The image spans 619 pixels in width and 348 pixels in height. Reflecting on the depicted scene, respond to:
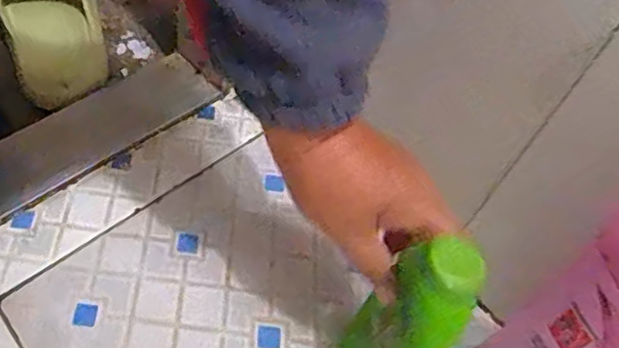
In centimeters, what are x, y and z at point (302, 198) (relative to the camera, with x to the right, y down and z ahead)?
(-0.6, 1.4, 36.4)

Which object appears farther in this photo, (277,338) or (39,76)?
(39,76)

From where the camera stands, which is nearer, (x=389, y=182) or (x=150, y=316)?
(x=389, y=182)

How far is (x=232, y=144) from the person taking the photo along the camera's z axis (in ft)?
1.852

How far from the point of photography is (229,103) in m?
0.589

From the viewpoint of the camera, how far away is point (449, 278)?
1.054ft

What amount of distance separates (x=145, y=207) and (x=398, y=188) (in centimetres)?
24.2

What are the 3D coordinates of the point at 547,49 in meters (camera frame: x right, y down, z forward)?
(0.130, -0.072, 0.359)

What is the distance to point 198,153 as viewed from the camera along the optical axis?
1.809 feet

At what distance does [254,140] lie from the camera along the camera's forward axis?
22.40 inches

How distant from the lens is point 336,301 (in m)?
0.492

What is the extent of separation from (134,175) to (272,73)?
25.9 cm

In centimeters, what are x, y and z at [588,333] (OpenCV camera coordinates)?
(14.8, 8.5, 37.0)

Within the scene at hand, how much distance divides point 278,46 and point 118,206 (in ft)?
0.883

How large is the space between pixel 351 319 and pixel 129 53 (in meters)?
0.377

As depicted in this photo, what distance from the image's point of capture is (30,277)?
1.475 feet

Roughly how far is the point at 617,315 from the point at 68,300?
1.163 ft

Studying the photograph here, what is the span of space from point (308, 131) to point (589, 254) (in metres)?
0.161

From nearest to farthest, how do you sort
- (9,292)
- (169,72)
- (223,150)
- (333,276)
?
(9,292)
(333,276)
(223,150)
(169,72)

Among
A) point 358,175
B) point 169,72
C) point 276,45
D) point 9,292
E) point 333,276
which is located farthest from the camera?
point 169,72

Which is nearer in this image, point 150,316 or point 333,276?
point 150,316

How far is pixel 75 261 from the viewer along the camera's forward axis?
18.25 inches

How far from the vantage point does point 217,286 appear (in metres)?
0.480
